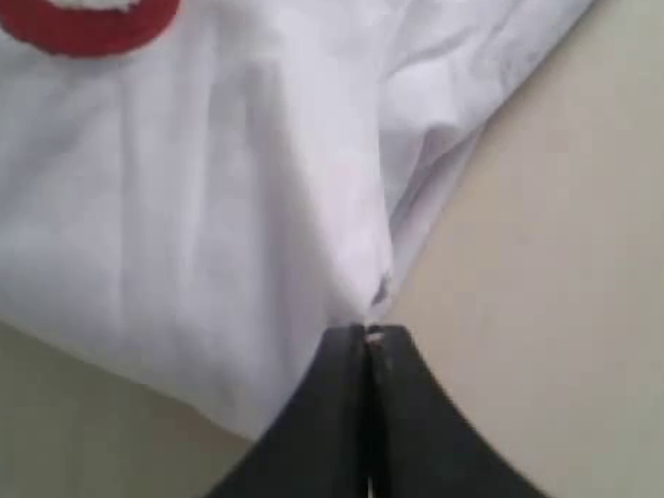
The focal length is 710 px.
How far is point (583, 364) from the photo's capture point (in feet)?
0.71

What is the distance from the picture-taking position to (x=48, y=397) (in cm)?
20.9

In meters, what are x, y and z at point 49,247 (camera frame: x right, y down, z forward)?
(-0.058, -0.001, 0.151)

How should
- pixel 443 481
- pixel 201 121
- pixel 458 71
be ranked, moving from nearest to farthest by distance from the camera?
pixel 443 481 → pixel 201 121 → pixel 458 71

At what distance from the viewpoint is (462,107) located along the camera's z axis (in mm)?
193

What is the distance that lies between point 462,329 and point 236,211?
95 millimetres

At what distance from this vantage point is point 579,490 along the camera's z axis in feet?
0.70

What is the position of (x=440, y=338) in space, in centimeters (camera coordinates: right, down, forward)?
(3.3, 2.7, 21.5)

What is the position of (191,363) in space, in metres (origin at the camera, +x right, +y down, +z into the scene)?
(-0.028, 0.023, 0.148)

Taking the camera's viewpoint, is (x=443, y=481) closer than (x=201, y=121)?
Yes

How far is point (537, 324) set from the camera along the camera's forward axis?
0.22m

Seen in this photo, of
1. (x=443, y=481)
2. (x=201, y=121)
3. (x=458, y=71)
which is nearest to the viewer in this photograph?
(x=443, y=481)

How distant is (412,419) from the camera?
0.286ft

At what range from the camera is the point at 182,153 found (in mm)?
150

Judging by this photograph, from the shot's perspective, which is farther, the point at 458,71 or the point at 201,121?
the point at 458,71

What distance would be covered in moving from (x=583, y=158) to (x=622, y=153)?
0.01 meters

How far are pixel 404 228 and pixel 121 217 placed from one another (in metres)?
0.09

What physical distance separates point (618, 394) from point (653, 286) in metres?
0.04

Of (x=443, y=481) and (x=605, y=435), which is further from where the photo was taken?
(x=605, y=435)

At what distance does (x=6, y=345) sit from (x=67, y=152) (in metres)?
0.08

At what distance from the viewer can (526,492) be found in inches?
2.82

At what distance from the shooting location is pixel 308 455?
81 mm
